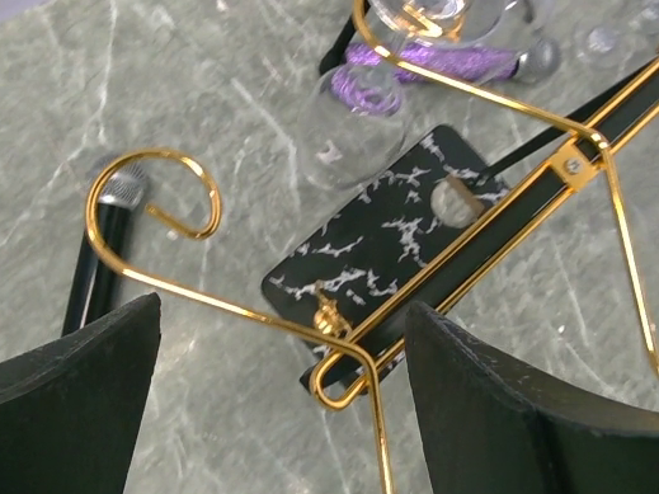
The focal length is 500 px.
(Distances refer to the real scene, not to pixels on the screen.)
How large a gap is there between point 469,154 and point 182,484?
413 millimetres

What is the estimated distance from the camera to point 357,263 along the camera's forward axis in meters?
0.466

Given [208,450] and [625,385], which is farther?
[625,385]

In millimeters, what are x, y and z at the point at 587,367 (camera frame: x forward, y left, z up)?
(514, -261, -123)

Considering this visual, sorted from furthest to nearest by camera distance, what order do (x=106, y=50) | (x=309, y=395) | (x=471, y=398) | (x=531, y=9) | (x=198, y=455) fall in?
(x=531, y=9)
(x=106, y=50)
(x=309, y=395)
(x=198, y=455)
(x=471, y=398)

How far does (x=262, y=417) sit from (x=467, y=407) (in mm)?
372

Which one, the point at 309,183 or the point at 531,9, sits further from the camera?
the point at 531,9

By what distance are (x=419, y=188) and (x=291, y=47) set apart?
0.202 meters

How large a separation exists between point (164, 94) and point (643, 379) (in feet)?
1.857

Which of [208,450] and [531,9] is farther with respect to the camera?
[531,9]

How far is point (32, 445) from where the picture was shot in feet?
0.253

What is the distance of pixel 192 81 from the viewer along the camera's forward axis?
0.492 metres

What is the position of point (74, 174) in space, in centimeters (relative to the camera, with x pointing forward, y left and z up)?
(44.7, 23.7, 6.7)

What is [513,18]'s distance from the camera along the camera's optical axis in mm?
595

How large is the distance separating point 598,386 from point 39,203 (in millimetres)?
569

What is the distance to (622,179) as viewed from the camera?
576 millimetres

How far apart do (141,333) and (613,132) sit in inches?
8.90

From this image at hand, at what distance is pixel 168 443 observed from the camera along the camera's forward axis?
414 millimetres

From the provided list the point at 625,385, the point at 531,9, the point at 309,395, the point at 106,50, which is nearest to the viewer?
the point at 309,395

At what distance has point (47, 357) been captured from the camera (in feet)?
0.304

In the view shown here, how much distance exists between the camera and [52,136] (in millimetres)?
450

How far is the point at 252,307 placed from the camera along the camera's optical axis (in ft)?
1.494

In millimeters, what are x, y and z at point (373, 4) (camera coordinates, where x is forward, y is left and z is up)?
(221, -19, 107)
